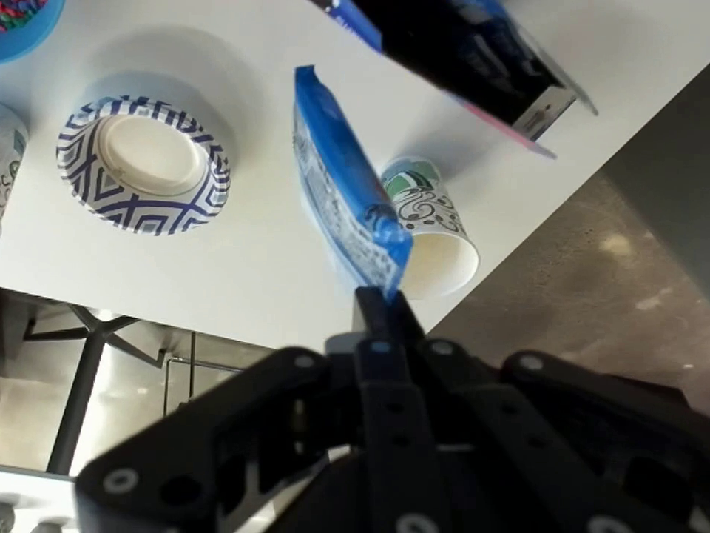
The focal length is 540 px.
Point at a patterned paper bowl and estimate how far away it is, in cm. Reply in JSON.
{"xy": [186, 200], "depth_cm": 53.3}
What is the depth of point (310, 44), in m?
0.42
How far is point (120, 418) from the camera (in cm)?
266.0
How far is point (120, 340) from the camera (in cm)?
205.5
